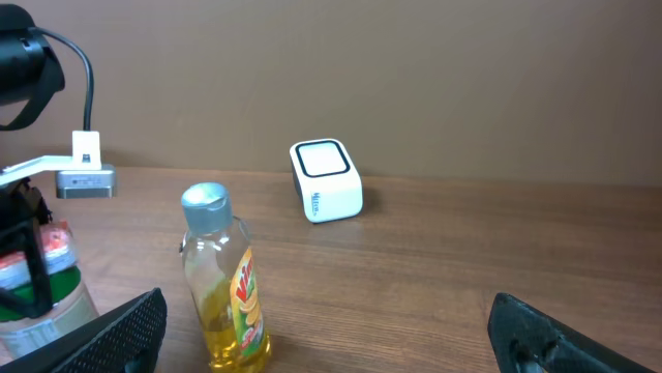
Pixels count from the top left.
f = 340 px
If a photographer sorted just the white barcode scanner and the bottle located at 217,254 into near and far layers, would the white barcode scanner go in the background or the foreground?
The background
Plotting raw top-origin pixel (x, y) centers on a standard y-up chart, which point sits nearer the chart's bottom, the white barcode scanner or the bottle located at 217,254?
The white barcode scanner
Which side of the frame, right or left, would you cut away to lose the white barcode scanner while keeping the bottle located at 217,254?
Right
